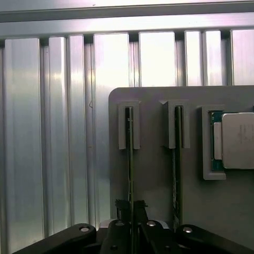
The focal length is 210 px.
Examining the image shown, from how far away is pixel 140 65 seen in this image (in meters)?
0.182

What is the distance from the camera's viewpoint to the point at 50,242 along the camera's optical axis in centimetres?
8.6

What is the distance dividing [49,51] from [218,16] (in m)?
0.151

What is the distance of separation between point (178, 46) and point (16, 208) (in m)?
0.202

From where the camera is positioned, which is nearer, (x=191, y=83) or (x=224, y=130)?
(x=224, y=130)

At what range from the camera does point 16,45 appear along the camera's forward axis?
182 millimetres

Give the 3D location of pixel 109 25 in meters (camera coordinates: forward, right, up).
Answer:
(0.183, -0.015, 0.089)

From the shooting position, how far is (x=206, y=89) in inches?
6.86

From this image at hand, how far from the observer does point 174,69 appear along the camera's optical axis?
0.181 meters

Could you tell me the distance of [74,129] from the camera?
0.180 m

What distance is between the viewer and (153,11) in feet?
0.603

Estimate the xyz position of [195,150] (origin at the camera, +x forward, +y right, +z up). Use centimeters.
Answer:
(17.0, 5.5, -1.9)

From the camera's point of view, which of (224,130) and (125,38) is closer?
(224,130)

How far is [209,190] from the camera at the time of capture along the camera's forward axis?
0.170m

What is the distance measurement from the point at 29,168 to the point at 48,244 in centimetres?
10.9

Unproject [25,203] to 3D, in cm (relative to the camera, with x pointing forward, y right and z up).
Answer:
(17.8, -8.9, -6.7)

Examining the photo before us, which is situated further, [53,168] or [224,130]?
[53,168]

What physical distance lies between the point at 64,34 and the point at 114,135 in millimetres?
101

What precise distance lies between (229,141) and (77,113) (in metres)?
0.125

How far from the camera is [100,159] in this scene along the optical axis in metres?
0.179

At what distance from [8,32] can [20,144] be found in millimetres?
101
